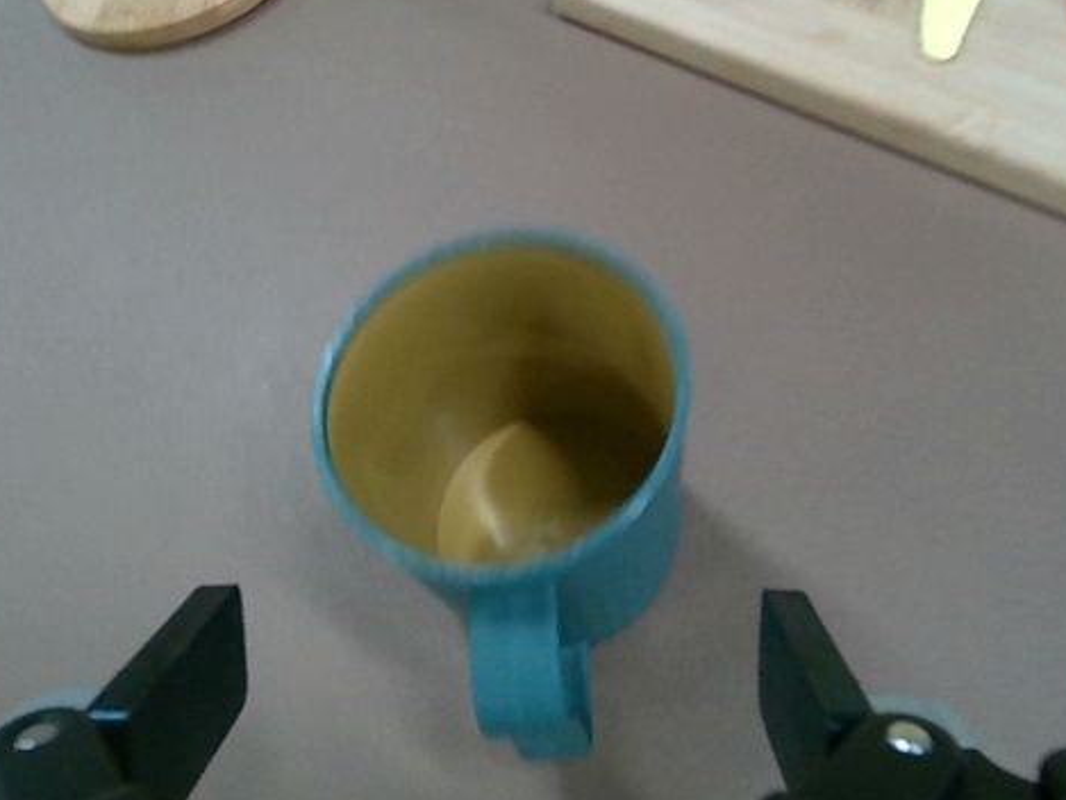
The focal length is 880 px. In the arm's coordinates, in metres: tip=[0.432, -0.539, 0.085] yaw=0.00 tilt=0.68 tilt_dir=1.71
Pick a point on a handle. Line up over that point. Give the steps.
Handle: pixel (526, 685)
Where the gripper would land: (509, 650)
Error right in the image ≈ 0.003 m
Error up in the image ≈ -0.006 m
Image right, in the arm's axes = (cos(yaw), sin(yaw)) = (cos(0.00), sin(0.00)) = (1.000, 0.000)
Image up, in the arm's axes = (-sin(yaw), cos(yaw)) = (0.000, 1.000)
Move = error right · image right + error up · image up = 0.003 · (1.000, 0.000) + (-0.006) · (0.000, 1.000) = (0.003, -0.006) m
Goal = tip + move = (0.432, -0.539) + (0.003, -0.006) = (0.435, -0.545) m
Length of the move = √(0.003² + (-0.006)²) = 0.007 m
Lined up before moving (within 0.02 m)? 0.007 < 0.02, so yes
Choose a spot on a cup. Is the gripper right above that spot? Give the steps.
Cup: pixel (503, 414)
Where the gripper would land: (509, 650)
Error right in the image ≈ -0.012 m
Error up in the image ≈ 0.079 m
Image right, in the arm's axes = (cos(yaw), sin(yaw)) = (cos(0.00), sin(0.00)) = (1.000, 0.000)
Image up, in the arm's axes = (-sin(yaw), cos(yaw)) = (0.000, 1.000)
Move = error right · image right + error up · image up = -0.012 · (1.000, 0.000) + 0.079 · (0.000, 1.000) = (-0.012, 0.079) m
Goal = tip + move = (0.432, -0.539) + (-0.012, 0.079) = (0.420, -0.460) m
Length of the move = √((-0.012)² + 0.079²) = 0.080 m
Lined up (within 0.02 m)? 0.080 ≥ 0.02, so no
